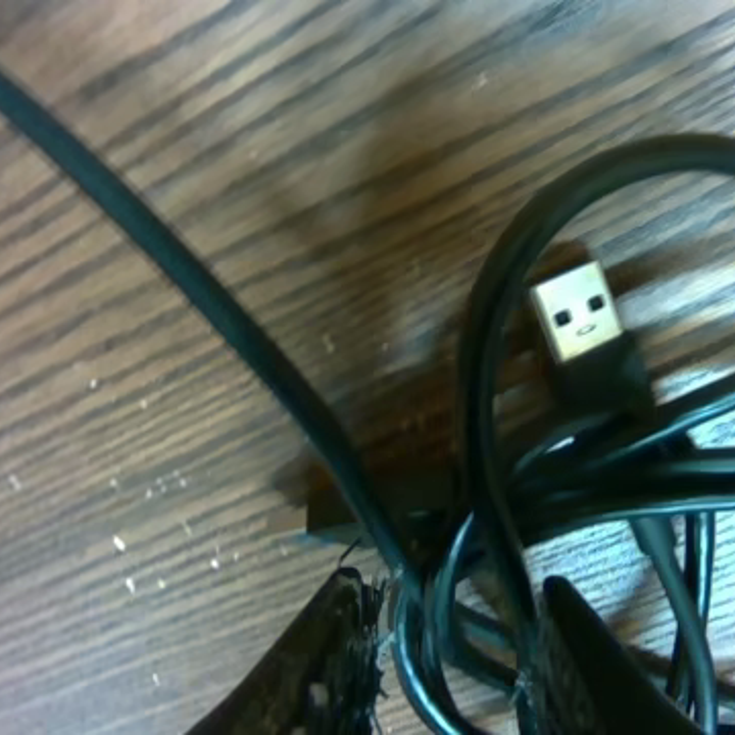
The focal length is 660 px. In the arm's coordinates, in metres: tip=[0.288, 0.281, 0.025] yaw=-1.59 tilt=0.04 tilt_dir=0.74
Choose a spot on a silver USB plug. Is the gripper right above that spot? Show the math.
Silver USB plug: pixel (574, 305)
Spot straight below the gripper: (467, 531)
Gap right in the picture: about 0.016 m
Gap up in the picture: about 0.037 m
Picture right, in the arm's axes = (cos(yaw), sin(yaw)) = (cos(-1.59), sin(-1.59)) = (-0.019, -1.000)
Picture up, in the arm's axes = (-sin(yaw), cos(yaw)) = (1.000, -0.019)
Move = gap right * picture right + gap up * picture up = 0.016 * (-0.019, -1.000) + 0.037 * (1.000, -0.019) = (0.037, -0.017) m
New position = tip + move = (0.288, 0.281) + (0.037, -0.017) = (0.325, 0.264) m
Length of the move = sqrt(0.037^2 + (-0.017)^2) = 0.041 m
Lined up (within 0.02 m)? 0.041 >= 0.02, so no
